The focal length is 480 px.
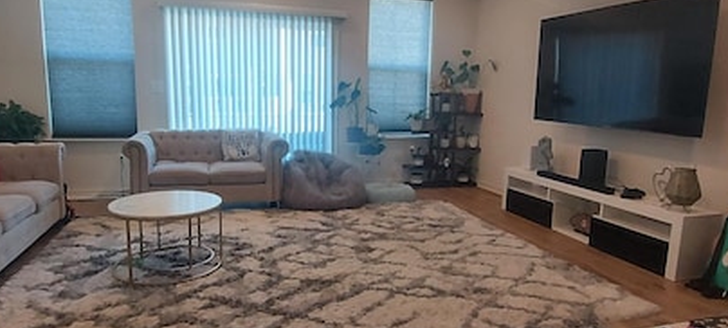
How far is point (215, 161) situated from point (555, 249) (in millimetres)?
3312

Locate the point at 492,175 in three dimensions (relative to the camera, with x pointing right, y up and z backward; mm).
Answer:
(1572, -144, -5883)

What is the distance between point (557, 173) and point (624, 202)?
1.10 metres

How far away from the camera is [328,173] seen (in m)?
4.94

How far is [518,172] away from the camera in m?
4.70

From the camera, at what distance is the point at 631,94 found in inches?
148

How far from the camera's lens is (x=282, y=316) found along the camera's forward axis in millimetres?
2481

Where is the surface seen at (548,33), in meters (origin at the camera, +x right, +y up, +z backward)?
(1.76, 1.25, -4.60)

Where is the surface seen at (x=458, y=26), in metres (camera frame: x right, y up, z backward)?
(1.19, 1.75, -6.07)

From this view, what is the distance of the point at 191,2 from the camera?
5.05 m

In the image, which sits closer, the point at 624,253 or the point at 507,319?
the point at 507,319

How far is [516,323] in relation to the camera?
2.48 m

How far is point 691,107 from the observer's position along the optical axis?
3.29 metres

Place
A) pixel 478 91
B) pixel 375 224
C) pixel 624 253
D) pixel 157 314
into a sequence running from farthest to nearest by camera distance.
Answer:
pixel 478 91, pixel 375 224, pixel 624 253, pixel 157 314

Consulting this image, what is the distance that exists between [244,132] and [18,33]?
95.9 inches

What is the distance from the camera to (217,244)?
11.7ft

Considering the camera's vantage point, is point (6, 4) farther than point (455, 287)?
Yes

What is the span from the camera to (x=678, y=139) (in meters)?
3.66

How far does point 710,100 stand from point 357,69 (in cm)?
354

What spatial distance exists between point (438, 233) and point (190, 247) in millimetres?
1992

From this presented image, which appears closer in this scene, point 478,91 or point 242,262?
point 242,262

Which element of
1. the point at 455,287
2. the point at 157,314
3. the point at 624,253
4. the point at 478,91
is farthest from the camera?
the point at 478,91

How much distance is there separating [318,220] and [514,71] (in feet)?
9.37
